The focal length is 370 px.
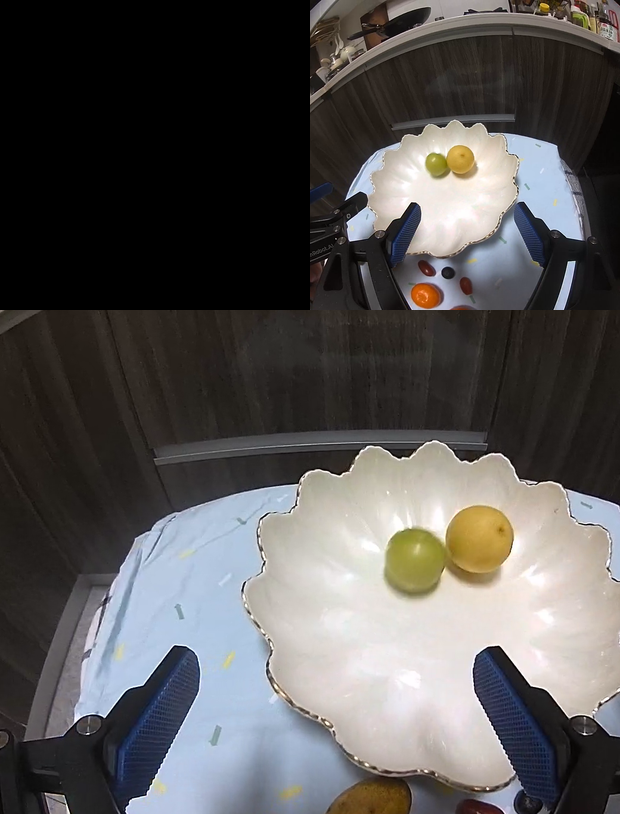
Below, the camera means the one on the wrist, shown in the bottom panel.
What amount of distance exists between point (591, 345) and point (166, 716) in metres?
0.683

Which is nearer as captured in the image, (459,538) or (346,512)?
(459,538)

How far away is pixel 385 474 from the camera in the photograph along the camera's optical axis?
0.319 metres

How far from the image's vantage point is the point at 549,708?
70mm

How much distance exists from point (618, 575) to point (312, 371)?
1.552ft

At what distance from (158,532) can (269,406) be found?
11.07 inches

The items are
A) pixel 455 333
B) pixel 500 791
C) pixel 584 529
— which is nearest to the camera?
pixel 500 791

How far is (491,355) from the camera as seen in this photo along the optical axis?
0.433 meters

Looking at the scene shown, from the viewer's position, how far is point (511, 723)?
0.079 meters

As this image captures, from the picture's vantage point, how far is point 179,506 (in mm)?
687

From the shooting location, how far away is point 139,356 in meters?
0.452

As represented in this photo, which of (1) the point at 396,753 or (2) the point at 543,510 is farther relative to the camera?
(2) the point at 543,510

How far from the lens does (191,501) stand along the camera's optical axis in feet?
2.218

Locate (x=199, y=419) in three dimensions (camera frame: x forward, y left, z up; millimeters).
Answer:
(544, 181, 227)

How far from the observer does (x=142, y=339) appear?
42.9cm

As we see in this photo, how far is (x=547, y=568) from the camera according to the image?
27.4 centimetres

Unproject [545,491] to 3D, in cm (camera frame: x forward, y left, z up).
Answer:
(27.6, -21.0, 6.2)

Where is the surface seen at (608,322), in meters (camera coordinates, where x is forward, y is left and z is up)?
(0.335, -0.463, 0.377)

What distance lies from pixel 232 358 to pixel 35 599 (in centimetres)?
70.7

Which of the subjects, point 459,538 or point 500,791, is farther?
point 459,538

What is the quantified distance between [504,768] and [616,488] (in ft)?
2.507

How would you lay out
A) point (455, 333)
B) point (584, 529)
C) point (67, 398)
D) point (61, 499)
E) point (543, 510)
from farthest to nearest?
point (61, 499) → point (67, 398) → point (455, 333) → point (543, 510) → point (584, 529)

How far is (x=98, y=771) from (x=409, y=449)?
0.589 m
